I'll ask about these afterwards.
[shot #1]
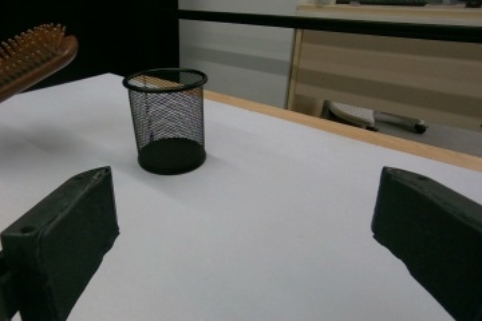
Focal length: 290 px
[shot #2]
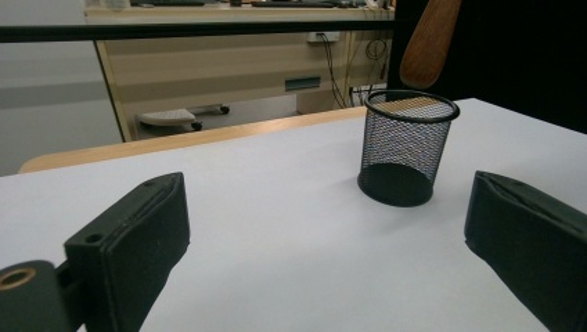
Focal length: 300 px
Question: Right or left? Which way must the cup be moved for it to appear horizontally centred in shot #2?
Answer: left

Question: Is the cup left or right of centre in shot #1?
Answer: left

